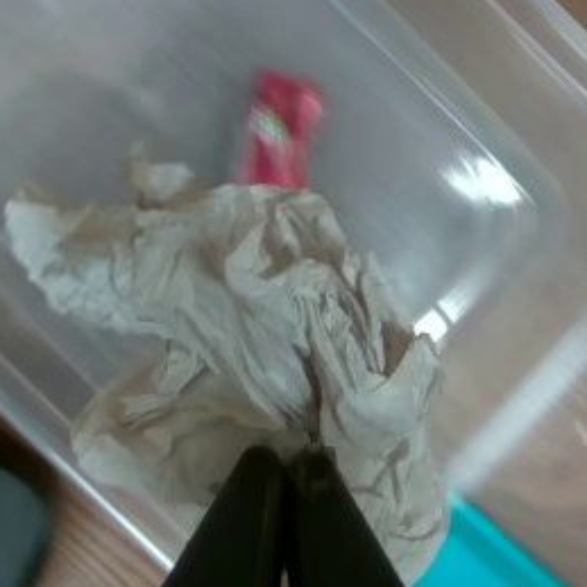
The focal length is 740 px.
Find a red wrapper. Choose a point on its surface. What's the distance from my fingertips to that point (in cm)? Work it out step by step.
Where the fingertips would meet: pixel (282, 484), depth ~ 9.5 cm
Red wrapper: pixel (288, 98), depth ~ 30.2 cm
Ahead = object depth - fingertip depth = 30.2 - 9.5 = 20.7 cm
Right of the fingertips ~ 0.0 cm
Down from the fingertips ~ -8.5 cm
Total distance = sqrt(ahead**2 + right**2 + down**2) = sqrt(20.7**2 + 0.0**2 + (-8.5)**2) = 22.4 cm
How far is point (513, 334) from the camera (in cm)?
30.8
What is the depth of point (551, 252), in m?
0.311
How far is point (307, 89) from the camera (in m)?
0.307
